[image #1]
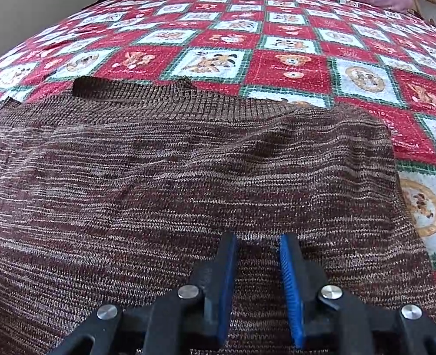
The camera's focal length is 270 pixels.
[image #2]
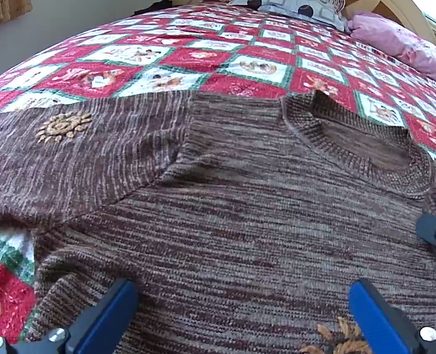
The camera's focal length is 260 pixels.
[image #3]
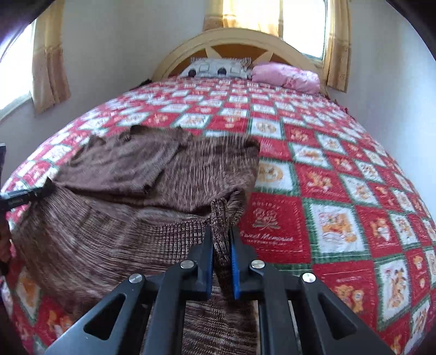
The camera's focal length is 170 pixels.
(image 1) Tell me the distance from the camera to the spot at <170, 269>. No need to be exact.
about 113 mm
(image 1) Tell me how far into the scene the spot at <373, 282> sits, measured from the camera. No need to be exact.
about 92 mm
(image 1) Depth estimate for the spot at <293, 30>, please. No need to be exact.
about 406 mm
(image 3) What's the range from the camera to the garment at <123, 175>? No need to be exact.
about 220 mm
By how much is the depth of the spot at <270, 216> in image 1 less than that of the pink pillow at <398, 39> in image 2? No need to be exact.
771 mm
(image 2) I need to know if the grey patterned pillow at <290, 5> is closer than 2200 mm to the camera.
yes
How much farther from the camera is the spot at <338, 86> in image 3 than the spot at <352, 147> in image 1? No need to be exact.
992 mm
